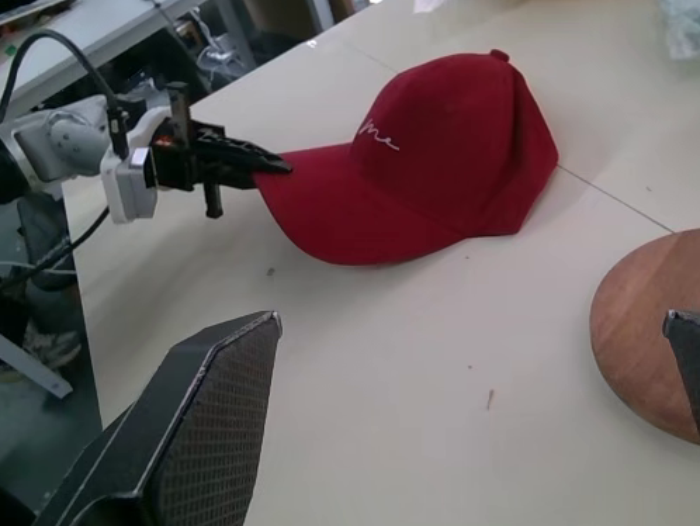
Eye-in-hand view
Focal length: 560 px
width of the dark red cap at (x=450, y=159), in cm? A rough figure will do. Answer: About 12 centimetres
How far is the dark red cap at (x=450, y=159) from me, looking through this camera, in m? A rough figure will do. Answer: About 0.40 metres
